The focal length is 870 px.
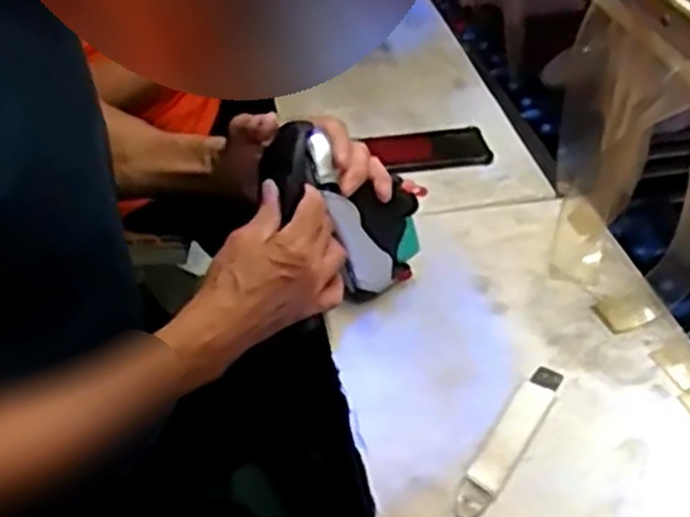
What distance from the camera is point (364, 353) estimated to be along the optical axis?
741 millimetres

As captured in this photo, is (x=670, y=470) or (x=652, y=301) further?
(x=652, y=301)

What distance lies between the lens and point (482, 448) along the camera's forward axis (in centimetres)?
63.5

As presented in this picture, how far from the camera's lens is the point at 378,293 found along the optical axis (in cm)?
79.4

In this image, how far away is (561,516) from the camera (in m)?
0.597

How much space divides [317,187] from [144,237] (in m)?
0.704

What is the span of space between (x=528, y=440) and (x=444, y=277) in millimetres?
216

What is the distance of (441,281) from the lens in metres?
0.819

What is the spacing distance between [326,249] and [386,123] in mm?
491

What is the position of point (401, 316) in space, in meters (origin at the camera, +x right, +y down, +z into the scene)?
(0.051, 0.053, 0.786)

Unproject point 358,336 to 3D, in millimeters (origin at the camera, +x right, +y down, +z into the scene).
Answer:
(12, 69, 759)

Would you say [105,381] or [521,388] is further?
[521,388]

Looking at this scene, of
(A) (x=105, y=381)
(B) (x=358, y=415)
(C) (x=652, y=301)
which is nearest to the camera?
(A) (x=105, y=381)

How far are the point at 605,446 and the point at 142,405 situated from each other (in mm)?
340

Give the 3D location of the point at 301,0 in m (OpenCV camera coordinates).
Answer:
(-0.066, -0.388, 1.312)

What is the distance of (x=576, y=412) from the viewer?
66.9 centimetres

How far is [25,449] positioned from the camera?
0.578 metres

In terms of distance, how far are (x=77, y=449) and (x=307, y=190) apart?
25.2 cm

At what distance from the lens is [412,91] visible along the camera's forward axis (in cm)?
118.3

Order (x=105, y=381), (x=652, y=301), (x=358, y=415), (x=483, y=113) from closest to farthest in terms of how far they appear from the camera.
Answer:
1. (x=105, y=381)
2. (x=358, y=415)
3. (x=652, y=301)
4. (x=483, y=113)

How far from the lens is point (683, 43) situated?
70.6 centimetres

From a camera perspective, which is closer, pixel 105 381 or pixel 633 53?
pixel 105 381

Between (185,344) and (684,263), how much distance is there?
1.432 feet
